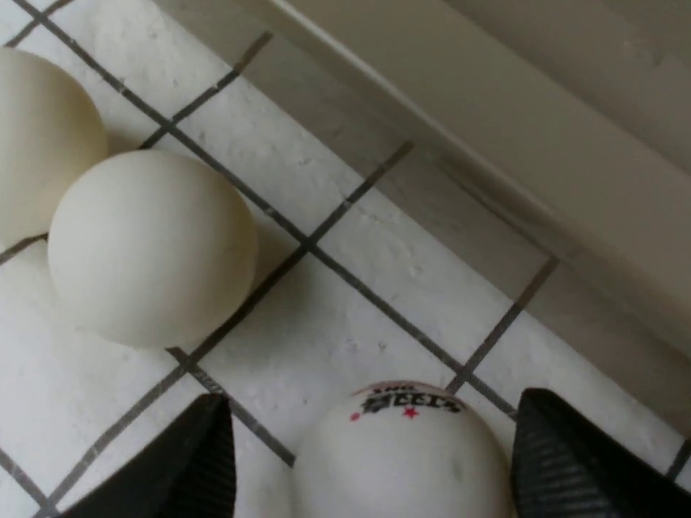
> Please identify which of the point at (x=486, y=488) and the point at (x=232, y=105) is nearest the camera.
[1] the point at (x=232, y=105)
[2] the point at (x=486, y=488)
2
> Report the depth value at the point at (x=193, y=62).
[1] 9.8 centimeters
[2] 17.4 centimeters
2
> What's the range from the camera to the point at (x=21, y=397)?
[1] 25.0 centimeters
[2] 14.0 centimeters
2
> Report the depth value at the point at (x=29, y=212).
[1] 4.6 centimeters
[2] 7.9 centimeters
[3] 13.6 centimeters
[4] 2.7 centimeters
3
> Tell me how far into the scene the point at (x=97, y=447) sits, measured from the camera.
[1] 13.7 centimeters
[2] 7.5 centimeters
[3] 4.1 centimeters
1
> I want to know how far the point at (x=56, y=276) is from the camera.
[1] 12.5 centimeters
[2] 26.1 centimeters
1
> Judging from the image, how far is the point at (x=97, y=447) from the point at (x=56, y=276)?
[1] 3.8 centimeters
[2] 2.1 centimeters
1
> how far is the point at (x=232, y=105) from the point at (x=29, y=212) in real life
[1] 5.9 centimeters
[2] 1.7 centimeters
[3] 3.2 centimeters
1
